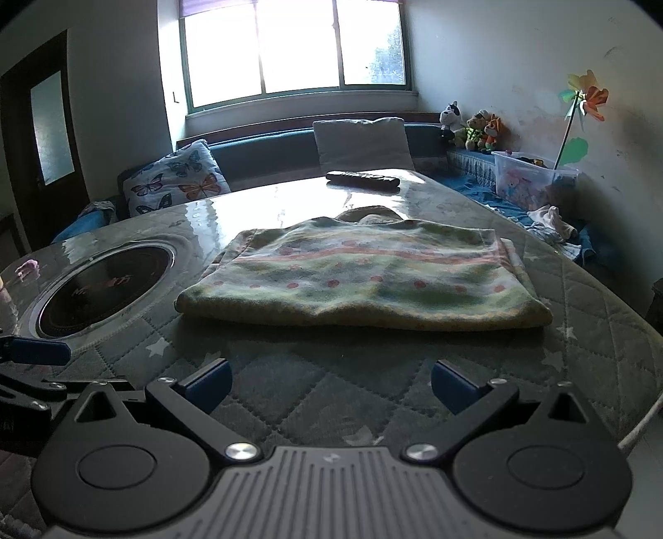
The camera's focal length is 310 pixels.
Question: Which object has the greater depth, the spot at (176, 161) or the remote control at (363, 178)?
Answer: My answer is the spot at (176, 161).

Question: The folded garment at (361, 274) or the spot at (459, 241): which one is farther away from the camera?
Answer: The farther one is the spot at (459, 241).

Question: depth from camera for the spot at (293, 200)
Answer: Around 542 millimetres.

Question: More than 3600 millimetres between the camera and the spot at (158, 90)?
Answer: No.

